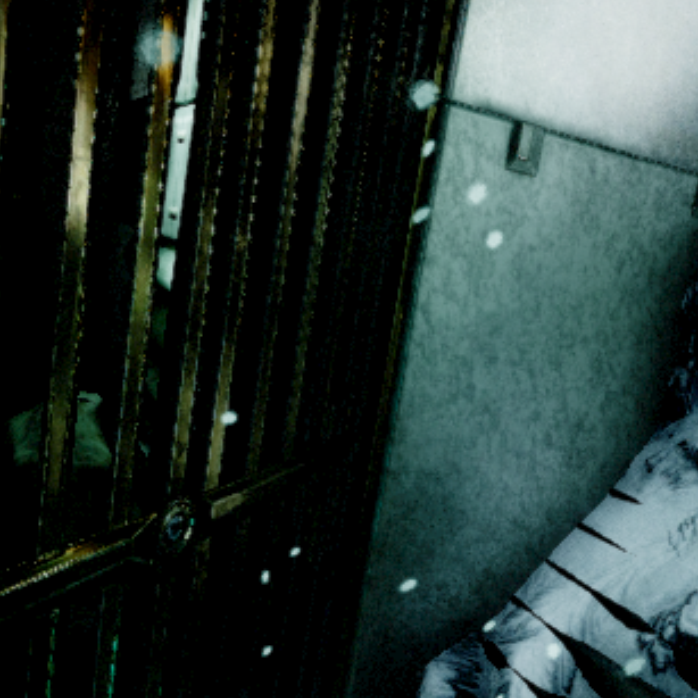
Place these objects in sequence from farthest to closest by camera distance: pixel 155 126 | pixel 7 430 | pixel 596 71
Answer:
pixel 7 430
pixel 596 71
pixel 155 126

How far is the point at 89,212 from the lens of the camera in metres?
1.15

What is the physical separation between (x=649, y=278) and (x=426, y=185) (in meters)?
1.15

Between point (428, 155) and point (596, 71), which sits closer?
point (428, 155)

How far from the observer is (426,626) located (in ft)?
9.00

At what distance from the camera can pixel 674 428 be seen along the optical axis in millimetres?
3013

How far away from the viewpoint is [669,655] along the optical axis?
241 centimetres

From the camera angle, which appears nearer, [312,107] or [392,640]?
[312,107]

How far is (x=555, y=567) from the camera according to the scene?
2912 mm

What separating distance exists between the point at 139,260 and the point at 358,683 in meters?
1.99

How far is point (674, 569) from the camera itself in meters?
2.60

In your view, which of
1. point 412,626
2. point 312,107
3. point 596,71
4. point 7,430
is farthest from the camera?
point 7,430

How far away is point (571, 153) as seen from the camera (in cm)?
257

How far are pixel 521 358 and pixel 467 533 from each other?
2.30 ft

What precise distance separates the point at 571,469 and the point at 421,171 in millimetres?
1409

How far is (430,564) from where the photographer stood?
268cm

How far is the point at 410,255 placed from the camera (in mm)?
2344

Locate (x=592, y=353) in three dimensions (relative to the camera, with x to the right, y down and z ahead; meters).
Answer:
(0.97, 0.02, 2.84)

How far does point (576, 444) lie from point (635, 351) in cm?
46

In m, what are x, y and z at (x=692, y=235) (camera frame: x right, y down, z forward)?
(1.44, -0.47, 2.96)

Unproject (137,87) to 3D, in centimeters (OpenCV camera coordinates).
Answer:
(-135, -169, 488)

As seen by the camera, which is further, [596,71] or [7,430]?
[7,430]

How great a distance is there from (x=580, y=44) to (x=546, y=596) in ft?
6.79
